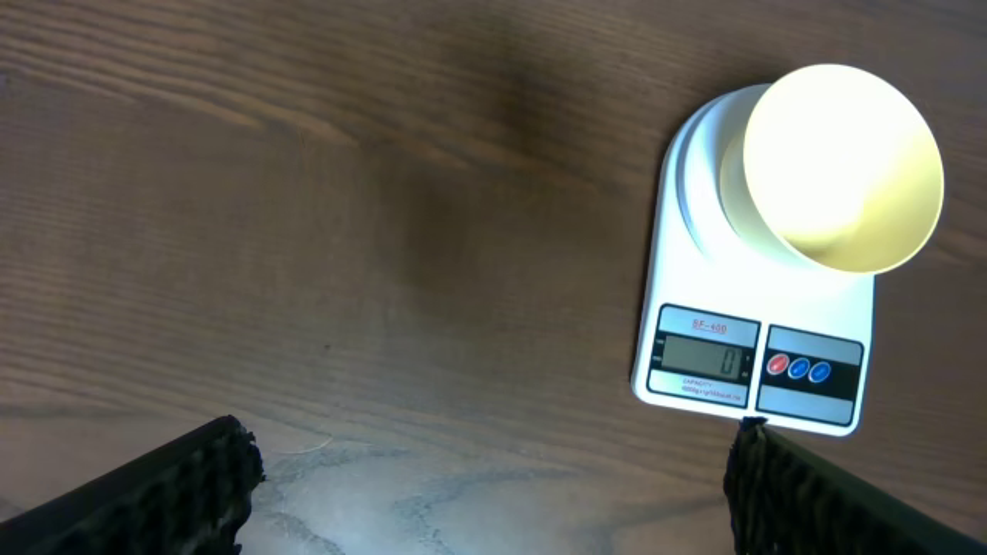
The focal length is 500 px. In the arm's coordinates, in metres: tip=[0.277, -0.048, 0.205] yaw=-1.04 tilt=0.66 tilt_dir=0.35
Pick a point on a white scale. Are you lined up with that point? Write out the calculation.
White scale: pixel (756, 324)
Spot straight below the gripper: (444, 399)
Gap right in the image ≈ 0.191 m
Gap up in the image ≈ 0.048 m
Image right, in the arm's axes = (cos(yaw), sin(yaw)) = (cos(-1.04), sin(-1.04)) = (0.506, -0.862)
Image up, in the arm's axes = (-sin(yaw), cos(yaw)) = (0.862, 0.506)
Move = gap right × image right + gap up × image up = 0.191 × (0.506, -0.862) + 0.048 × (0.862, 0.506) = (0.138, -0.140) m
Goal = tip + move = (0.277, -0.048) + (0.138, -0.140) = (0.415, -0.188) m
Length of the move = √(0.138² + (-0.140)²) = 0.197 m
Lined up (within 0.02 m)? 0.197 ≥ 0.02, so no
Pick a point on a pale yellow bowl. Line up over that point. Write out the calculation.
Pale yellow bowl: pixel (830, 168)
Spot straight below the gripper: (444, 399)
Gap right in the image ≈ 0.232 m
Gap up in the image ≈ 0.144 m
Image right, in the arm's axes = (cos(yaw), sin(yaw)) = (cos(-1.04), sin(-1.04)) = (0.506, -0.862)
Image up, in the arm's axes = (-sin(yaw), cos(yaw)) = (0.862, 0.506)
Move = gap right × image right + gap up × image up = 0.232 × (0.506, -0.862) + 0.144 × (0.862, 0.506) = (0.242, -0.127) m
Goal = tip + move = (0.277, -0.048) + (0.242, -0.127) = (0.519, -0.175) m
Length of the move = √(0.242² + (-0.127)²) = 0.273 m
Lined up before the move (within 0.02 m)? 0.273 ≥ 0.02, so no
